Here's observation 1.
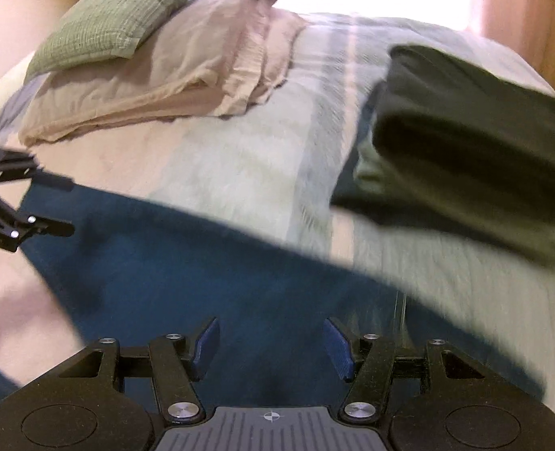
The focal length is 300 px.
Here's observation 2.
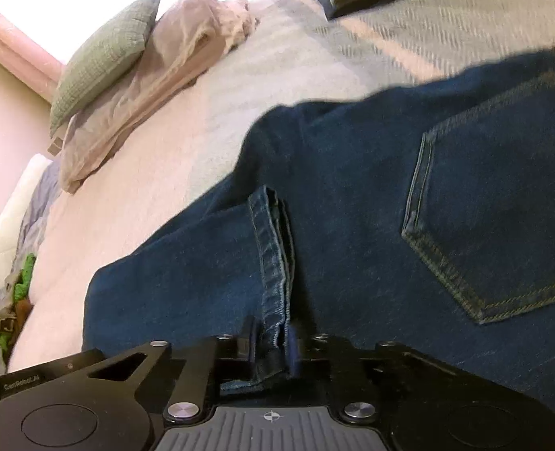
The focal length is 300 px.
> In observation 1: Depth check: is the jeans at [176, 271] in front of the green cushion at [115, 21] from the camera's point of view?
yes
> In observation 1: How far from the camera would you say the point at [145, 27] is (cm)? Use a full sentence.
Measured from the camera, the point at [145, 27] is 51.6 centimeters away.
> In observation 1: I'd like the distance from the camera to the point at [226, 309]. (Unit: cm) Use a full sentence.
Along the camera's viewing axis, the point at [226, 309] is 29.7 centimeters out.
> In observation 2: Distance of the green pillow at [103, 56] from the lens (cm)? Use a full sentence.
The green pillow at [103, 56] lies at roughly 61.0 centimeters from the camera.
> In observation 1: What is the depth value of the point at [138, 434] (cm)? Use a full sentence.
The point at [138, 434] appears at a camera distance of 4.4 centimeters.
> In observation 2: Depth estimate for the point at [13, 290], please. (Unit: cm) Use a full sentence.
The point at [13, 290] sits 69.0 centimeters from the camera.
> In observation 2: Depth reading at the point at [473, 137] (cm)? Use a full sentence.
In camera coordinates, the point at [473, 137] has a depth of 14.5 centimeters.
